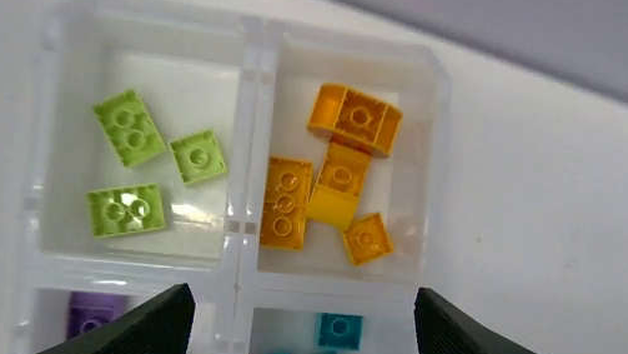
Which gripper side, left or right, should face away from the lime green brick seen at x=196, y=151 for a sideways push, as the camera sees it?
right

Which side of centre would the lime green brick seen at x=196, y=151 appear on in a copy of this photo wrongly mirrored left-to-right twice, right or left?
left

